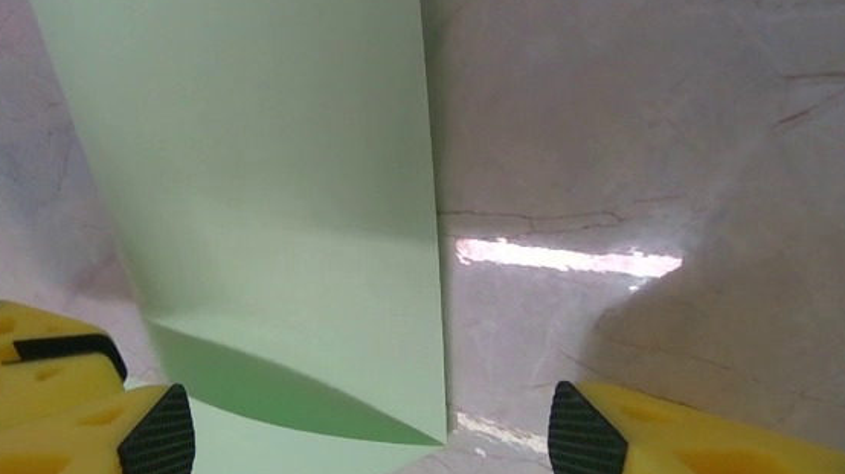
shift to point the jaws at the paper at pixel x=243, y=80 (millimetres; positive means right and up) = [-24, 41]
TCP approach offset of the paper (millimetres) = 43
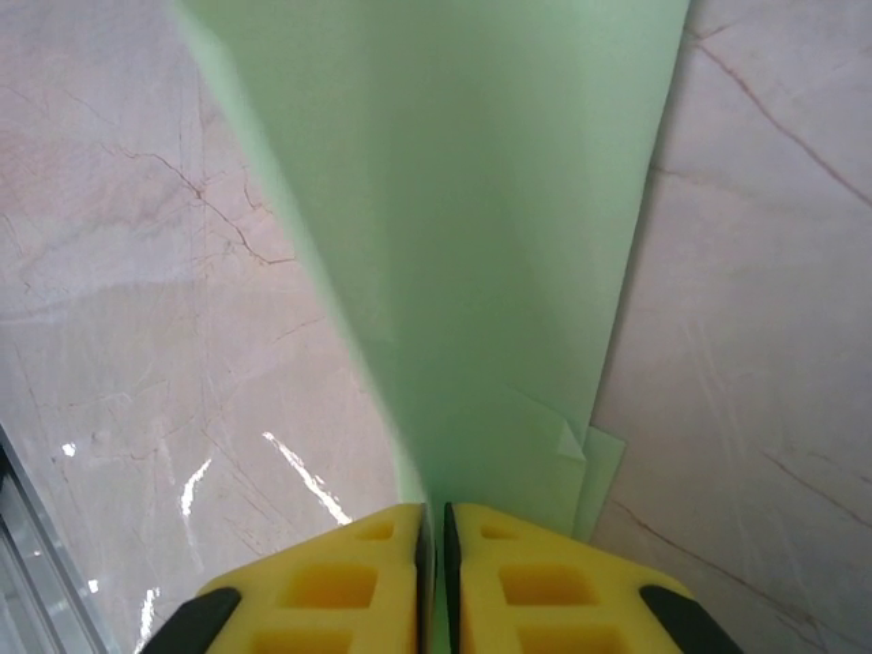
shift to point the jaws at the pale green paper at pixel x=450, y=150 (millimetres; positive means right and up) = [2, 60]
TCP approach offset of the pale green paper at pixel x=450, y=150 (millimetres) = 26
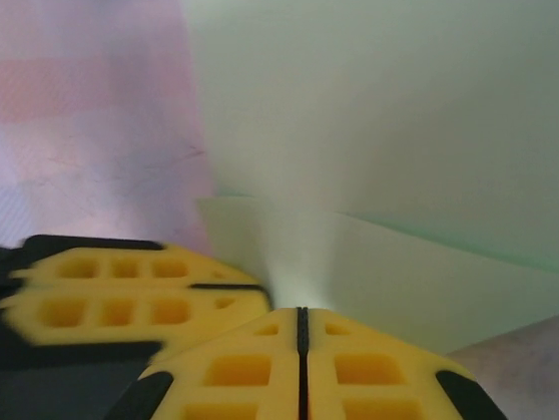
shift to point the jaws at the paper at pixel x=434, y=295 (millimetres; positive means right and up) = [27, 15]
